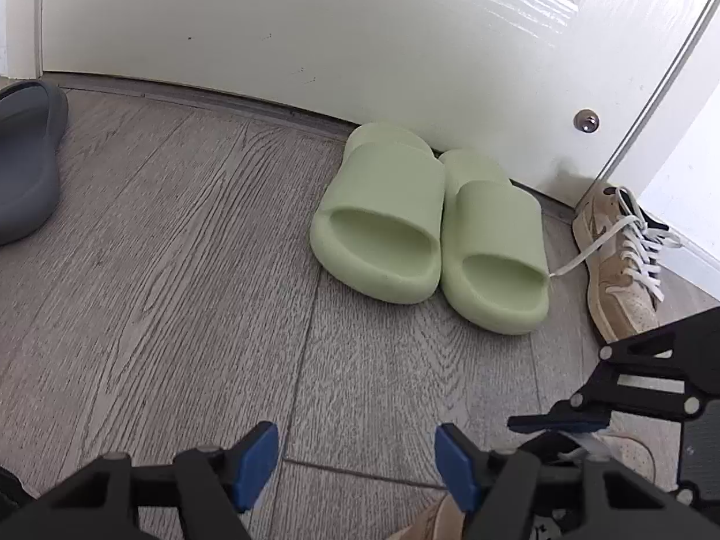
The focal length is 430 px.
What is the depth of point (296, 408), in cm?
26.9
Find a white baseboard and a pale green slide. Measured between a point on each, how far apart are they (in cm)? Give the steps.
White baseboard: pixel (692, 261), depth ≈ 55.2 cm
Pale green slide: pixel (375, 230), depth ≈ 33.4 cm
Offset across the image ≈ 55.4 cm
Depth offset = 55.2 - 33.4 = 21.8 cm
Distance = sqrt(offset across the image^2 + depth offset^2) = sqrt(55.4^2 + 21.8^2) = 59.5 cm
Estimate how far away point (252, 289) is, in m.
0.315
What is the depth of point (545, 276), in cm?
36.1
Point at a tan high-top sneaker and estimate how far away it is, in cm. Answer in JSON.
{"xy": [618, 240], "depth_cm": 40.6}
